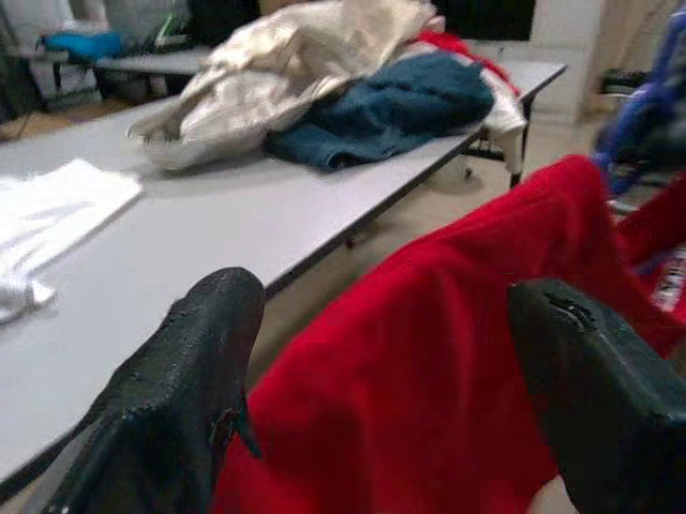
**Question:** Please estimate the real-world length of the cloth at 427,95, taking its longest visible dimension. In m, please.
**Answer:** ~0.323 m

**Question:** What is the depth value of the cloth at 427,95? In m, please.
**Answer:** ~0.627 m

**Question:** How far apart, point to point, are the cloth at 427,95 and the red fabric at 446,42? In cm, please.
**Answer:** ~30.2 cm

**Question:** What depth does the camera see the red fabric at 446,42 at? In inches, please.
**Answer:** ~33.5 in

